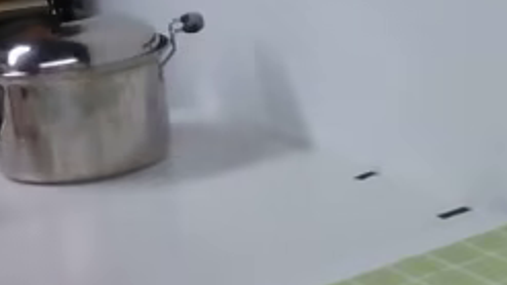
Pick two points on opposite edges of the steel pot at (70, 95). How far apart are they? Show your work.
True size ~ 17.8 cm
Opposite edges: (75, 23), (104, 176)
Size in the image = sqrt((104 - 75)**2 + (176 - 23)**2) = 156 px
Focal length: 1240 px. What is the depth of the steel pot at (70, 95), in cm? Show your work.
Distance from the camera = focal length * true size / size in the image = 1240 * 17.8 / 156 = 141.5 cm
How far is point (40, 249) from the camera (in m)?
1.17
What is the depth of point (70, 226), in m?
1.22
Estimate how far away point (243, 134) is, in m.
1.50
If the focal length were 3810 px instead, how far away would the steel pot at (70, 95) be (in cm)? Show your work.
Distance from the camera = focal length * true size / size in the image = 3810 * 17.8 / 156 = 434.7 cm
